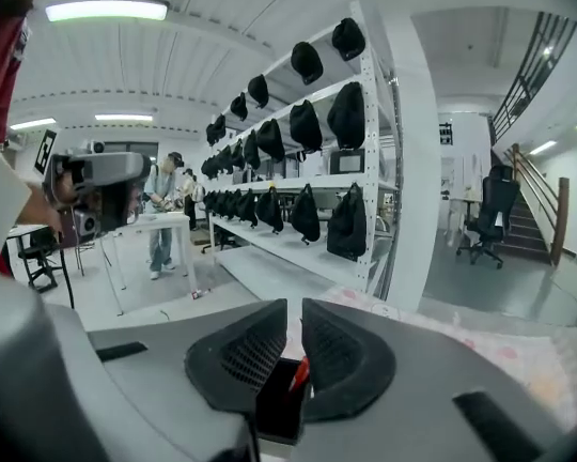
Which is nearer in depth, the spot at pixel (206, 205) or the spot at pixel (408, 159)?
The spot at pixel (408, 159).

So how far away from us is the spot at pixel (160, 138) in this picture (metres)?
3.68 m.

Give the 3D distance separating the spot at pixel (408, 159) and the spot at pixel (209, 251). In metres, please.
2.88 m.

Identify whichever of the spot at pixel (316, 110) and the spot at pixel (209, 251) lies farther from the camera.
The spot at pixel (209, 251).

